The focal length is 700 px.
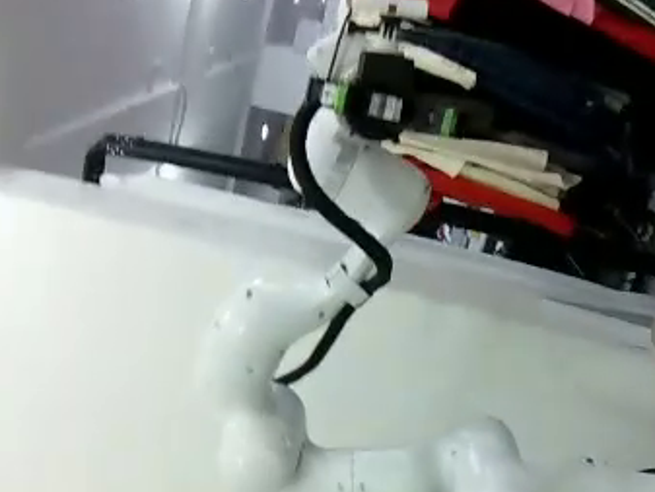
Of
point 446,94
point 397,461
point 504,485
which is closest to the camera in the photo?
point 504,485

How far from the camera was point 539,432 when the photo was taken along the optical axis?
6.684 feet

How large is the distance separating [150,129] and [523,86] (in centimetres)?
242.3

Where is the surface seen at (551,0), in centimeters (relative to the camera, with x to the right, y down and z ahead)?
(56.0, -64.1, 167.6)

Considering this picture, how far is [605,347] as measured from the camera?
76.17 inches

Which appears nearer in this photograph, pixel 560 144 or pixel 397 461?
pixel 397 461

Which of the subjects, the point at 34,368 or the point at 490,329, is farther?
the point at 34,368

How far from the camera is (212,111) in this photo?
192.06 inches

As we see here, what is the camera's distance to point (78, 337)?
6.666ft

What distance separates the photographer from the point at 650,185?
117.88 inches

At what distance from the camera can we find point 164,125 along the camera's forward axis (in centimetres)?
394.1

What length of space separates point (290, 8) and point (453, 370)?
4.654 meters

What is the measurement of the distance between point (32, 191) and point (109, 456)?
0.884m

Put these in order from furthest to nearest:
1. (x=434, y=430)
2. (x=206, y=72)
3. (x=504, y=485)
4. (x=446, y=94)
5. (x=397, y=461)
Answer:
(x=206, y=72) > (x=434, y=430) > (x=446, y=94) > (x=397, y=461) > (x=504, y=485)

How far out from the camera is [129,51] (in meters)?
3.164

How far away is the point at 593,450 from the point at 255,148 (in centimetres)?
445.0

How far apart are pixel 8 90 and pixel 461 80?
146.6 cm

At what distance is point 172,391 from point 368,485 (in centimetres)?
126.4

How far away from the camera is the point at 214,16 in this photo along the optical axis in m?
4.309

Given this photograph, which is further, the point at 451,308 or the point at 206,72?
the point at 206,72

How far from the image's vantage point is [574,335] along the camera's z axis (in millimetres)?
1939

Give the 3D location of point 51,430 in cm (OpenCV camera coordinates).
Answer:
(-91.9, 58.7, 214.7)

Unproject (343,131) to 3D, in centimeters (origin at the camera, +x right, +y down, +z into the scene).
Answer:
(1.7, -12.7, 77.2)
